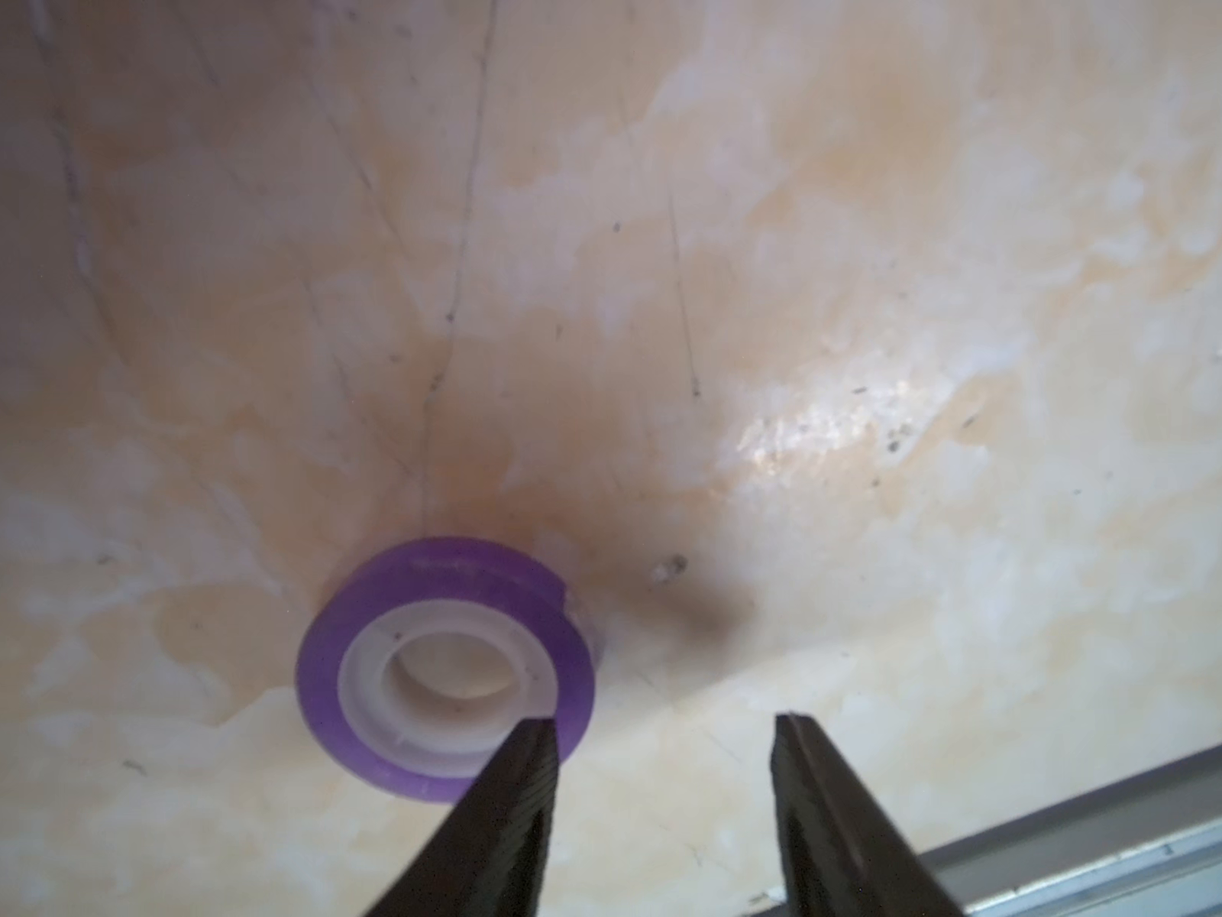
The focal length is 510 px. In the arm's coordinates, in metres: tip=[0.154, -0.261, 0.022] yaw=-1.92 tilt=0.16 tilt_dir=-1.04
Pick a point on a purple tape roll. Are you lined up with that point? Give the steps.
Purple tape roll: pixel (433, 578)
Going straight down, the gripper lands at: (652, 678)
Gap right in the picture ≈ -0.039 m
Gap up in the picture ≈ 0.028 m
Picture right, in the arm's axes = (cos(yaw), sin(yaw)) = (cos(-1.92), sin(-1.92)) = (-0.342, -0.940)
Picture up, in the arm's axes = (-sin(yaw), cos(yaw)) = (0.940, -0.342)
Move = gap right * picture right + gap up * picture up = -0.039 * (-0.342, -0.940) + 0.028 * (0.940, -0.342) = (0.040, 0.027) m
Target = tip + move = (0.154, -0.261) + (0.040, 0.027) = (0.194, -0.234) m
Length of the move = sqrt(0.040^2 + 0.027^2) = 0.048 m
Lined up (within 0.02 m)? 0.048 >= 0.02, so no
